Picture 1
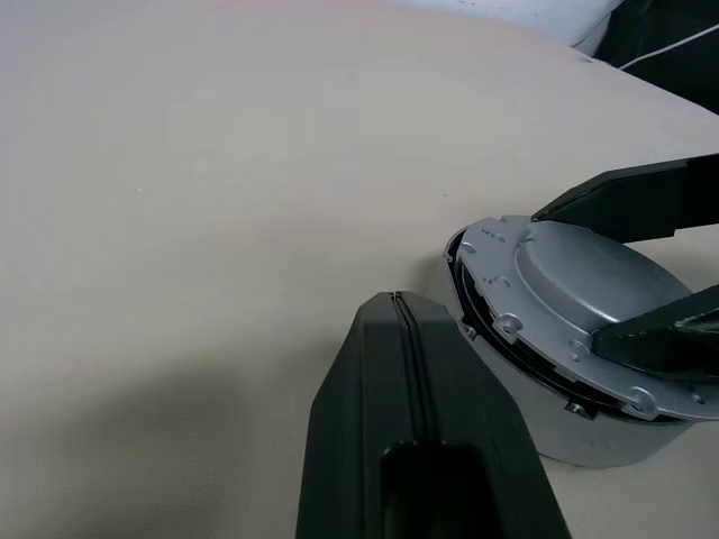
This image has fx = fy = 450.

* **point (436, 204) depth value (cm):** 22.4
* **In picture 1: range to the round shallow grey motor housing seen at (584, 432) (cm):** 11.7
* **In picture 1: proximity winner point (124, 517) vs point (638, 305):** point (124, 517)
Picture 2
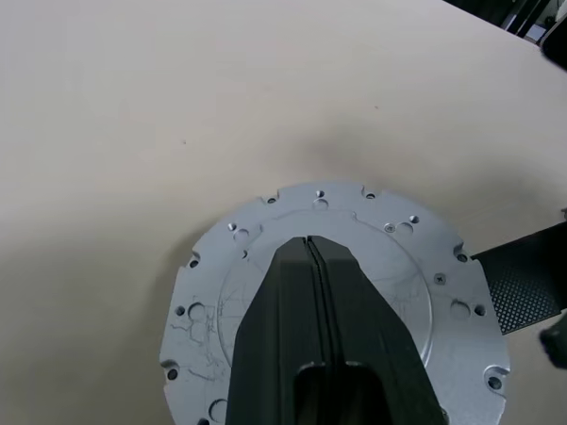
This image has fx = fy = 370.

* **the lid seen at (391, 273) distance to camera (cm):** 11.4
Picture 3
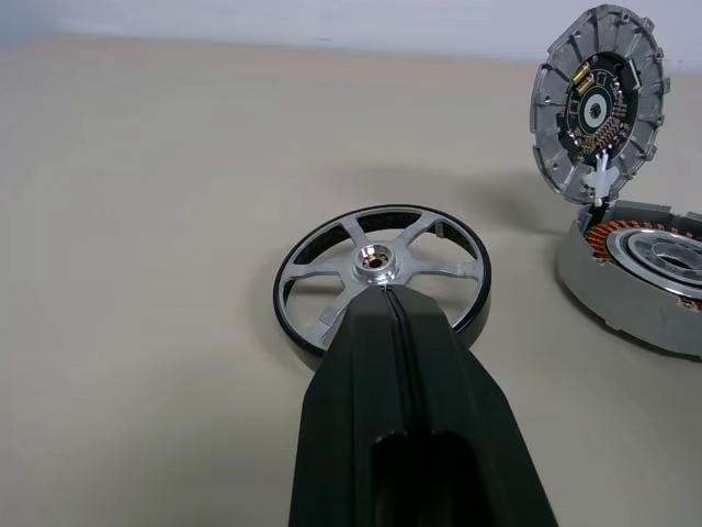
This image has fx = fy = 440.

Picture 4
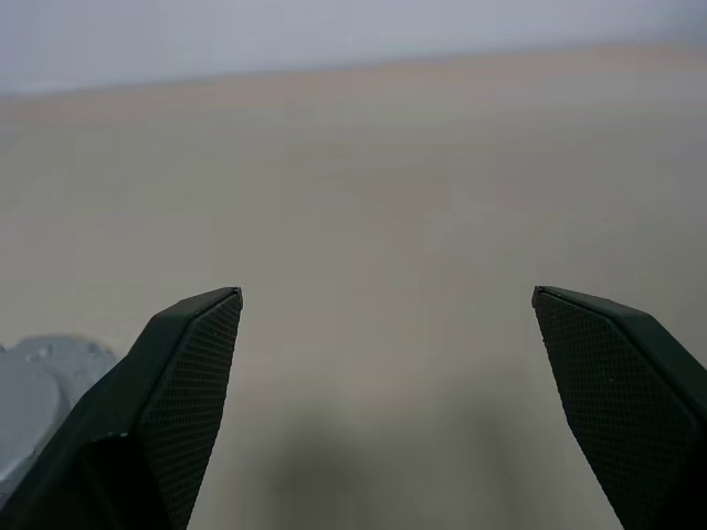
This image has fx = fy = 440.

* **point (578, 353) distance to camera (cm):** 8.3
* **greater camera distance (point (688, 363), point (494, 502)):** point (494, 502)
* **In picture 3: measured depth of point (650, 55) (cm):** 21.1
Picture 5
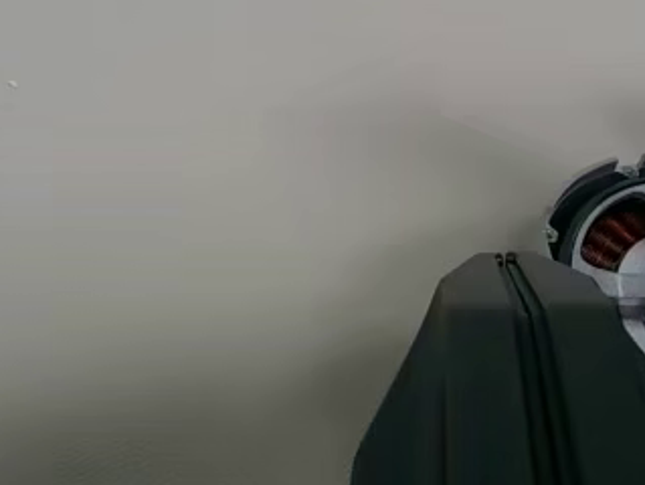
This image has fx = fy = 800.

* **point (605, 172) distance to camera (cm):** 15.8
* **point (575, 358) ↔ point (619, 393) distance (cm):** 0.5
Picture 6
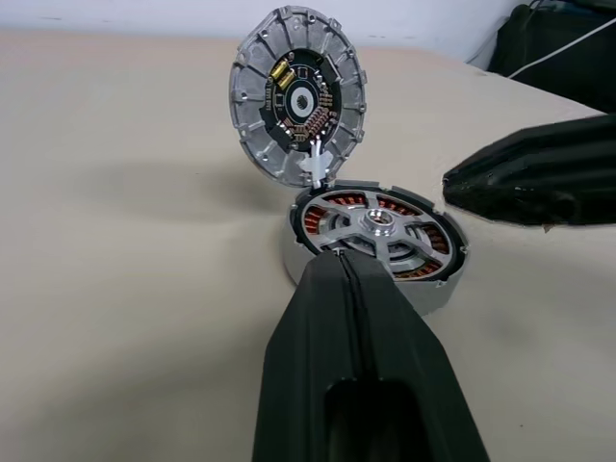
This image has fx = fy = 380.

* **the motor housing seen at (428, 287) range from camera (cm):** 16.3
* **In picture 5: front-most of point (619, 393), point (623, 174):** point (619, 393)
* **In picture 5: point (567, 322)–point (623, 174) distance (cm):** 9.5
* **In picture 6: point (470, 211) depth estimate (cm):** 12.7
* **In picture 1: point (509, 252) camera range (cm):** 14.6
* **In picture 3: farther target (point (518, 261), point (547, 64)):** point (518, 261)
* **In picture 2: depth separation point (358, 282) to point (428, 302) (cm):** 3.7
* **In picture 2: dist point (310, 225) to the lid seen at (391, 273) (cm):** 3.0
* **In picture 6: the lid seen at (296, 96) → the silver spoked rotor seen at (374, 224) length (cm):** 7.9
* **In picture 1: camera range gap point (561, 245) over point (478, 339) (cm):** 2.3
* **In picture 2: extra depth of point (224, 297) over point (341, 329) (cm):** 4.8
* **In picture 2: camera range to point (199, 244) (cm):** 12.1
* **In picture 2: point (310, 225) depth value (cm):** 12.4
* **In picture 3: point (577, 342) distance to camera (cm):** 17.3
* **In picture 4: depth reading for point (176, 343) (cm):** 6.9
